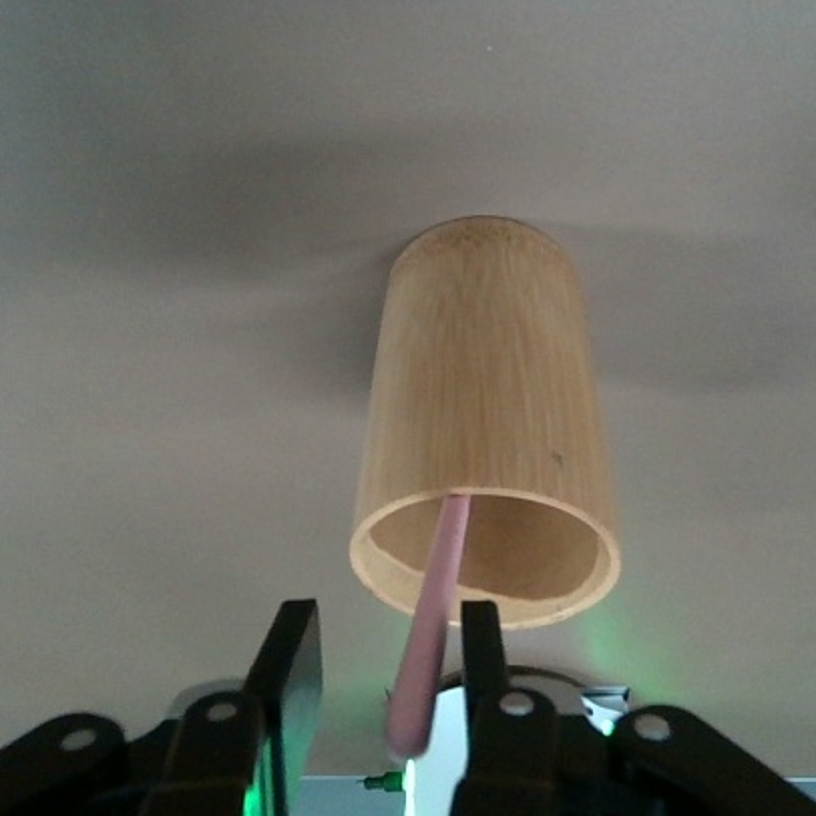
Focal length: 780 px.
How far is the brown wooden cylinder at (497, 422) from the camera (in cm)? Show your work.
True size ≈ 7.6 cm
Edge pixels: (367, 406), (603, 435)
Size in the image = √((603 - 367)² + (435 - 406)²) = 238 px
Depth = focal length · true size / size in the image = 780 · 7.6 / 238 = 24.9 cm
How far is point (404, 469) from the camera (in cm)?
21.8
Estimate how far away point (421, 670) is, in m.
0.161
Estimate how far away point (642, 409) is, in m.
0.368
